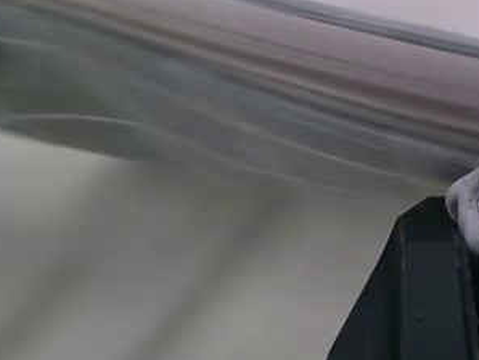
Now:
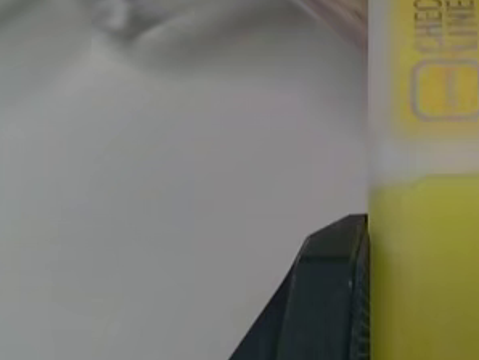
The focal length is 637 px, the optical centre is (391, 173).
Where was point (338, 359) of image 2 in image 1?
on the gripper
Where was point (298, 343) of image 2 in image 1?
on the gripper
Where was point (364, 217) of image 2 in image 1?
on the gripper
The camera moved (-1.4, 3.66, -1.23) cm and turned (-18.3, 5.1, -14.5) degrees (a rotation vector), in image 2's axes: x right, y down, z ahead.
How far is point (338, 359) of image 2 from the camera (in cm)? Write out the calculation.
Same point in image 1: it moves with the camera, so can't triangulate
Depth ≈ 6.4 cm
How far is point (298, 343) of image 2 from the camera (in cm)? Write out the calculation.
Same point in image 1: it moves with the camera, so can't triangulate
Depth ≈ 6.5 cm
